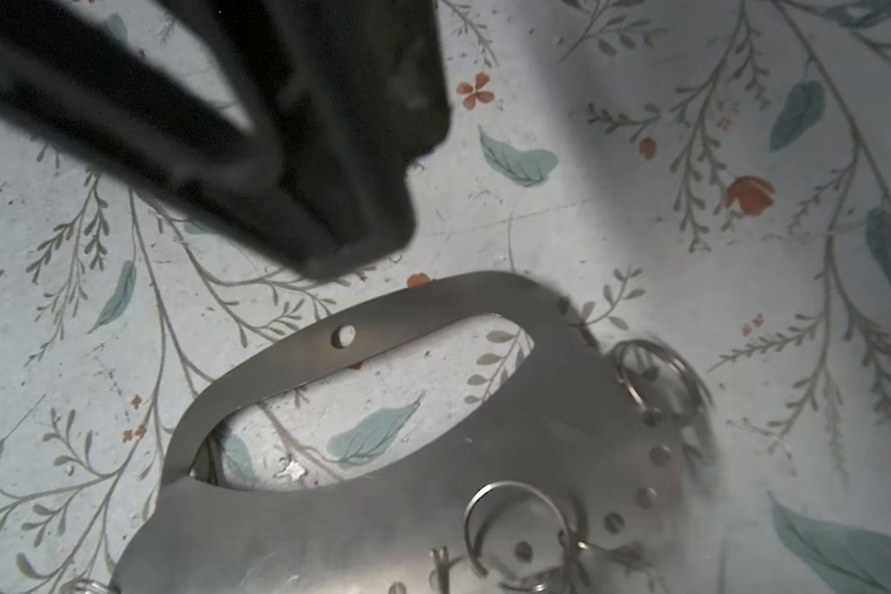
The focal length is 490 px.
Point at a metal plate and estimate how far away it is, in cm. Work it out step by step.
Location: (237, 561)
Edges: (131, 539), (618, 383)
Size in pixels = √((618 − 131)² + (539 − 383)²) = 511 px
Real size ≈ 14.6 cm
Depth = focal length × real size ÷ size in pixels = 490 × 14.6 ÷ 511 = 14.0 cm
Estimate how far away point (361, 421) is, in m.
0.14
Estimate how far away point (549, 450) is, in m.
0.12
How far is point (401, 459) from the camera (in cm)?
14.0
